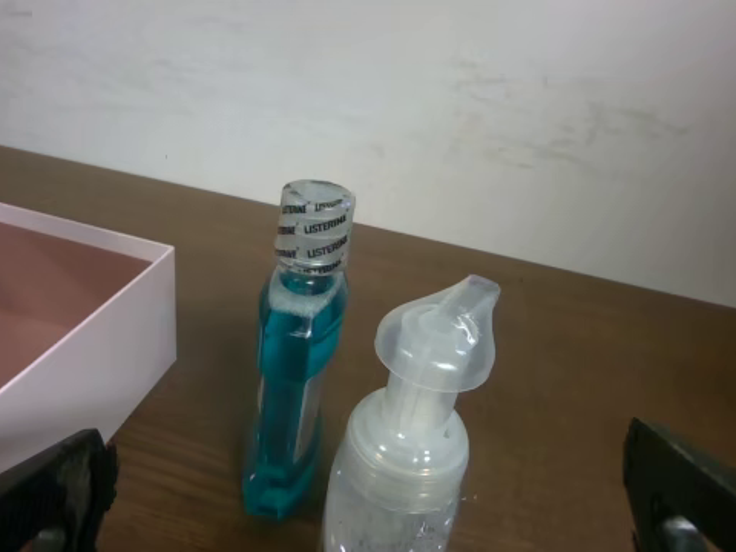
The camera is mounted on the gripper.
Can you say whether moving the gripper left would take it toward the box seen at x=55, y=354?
yep
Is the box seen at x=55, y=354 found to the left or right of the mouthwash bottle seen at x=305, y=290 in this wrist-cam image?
left
